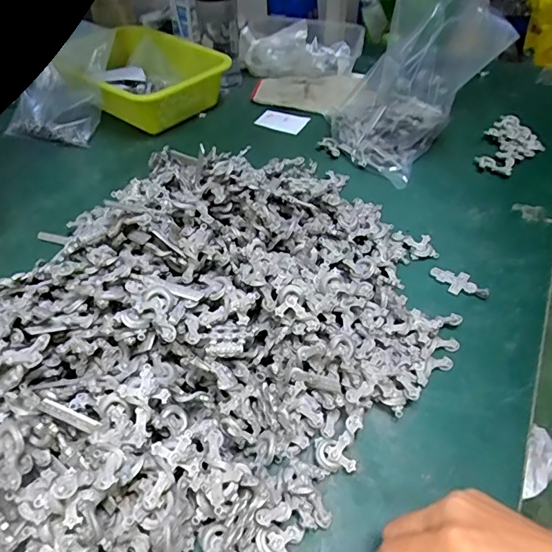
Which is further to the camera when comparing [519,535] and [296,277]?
[296,277]

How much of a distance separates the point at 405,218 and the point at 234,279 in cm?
24.7

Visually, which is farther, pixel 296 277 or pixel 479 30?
pixel 479 30

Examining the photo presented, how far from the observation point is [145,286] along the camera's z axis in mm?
371

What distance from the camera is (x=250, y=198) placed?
0.458 metres

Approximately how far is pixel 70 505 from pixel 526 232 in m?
0.518

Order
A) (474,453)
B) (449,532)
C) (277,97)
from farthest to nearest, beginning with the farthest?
(277,97)
(474,453)
(449,532)

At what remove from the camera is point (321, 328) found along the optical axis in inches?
15.35

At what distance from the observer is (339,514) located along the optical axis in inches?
12.38

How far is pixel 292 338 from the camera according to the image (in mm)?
396

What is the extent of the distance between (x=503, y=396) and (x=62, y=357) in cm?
35.2

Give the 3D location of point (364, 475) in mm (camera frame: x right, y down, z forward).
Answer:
(64, 144, 331)

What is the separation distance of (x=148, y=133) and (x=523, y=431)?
0.623 metres

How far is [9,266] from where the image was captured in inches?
19.69

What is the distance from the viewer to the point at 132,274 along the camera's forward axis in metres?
0.379

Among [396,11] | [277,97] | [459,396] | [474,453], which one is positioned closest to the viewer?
[474,453]

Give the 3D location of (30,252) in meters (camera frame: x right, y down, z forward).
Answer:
(-0.275, -0.027, 0.516)

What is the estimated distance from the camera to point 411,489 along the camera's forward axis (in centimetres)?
31.9

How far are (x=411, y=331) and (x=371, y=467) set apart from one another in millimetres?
125

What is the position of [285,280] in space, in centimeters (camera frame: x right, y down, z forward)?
(0.8, 0.4, 40.2)

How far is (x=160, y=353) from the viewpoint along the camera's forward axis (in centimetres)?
36.3

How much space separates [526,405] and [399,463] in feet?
0.407

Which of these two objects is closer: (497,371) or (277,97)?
(497,371)
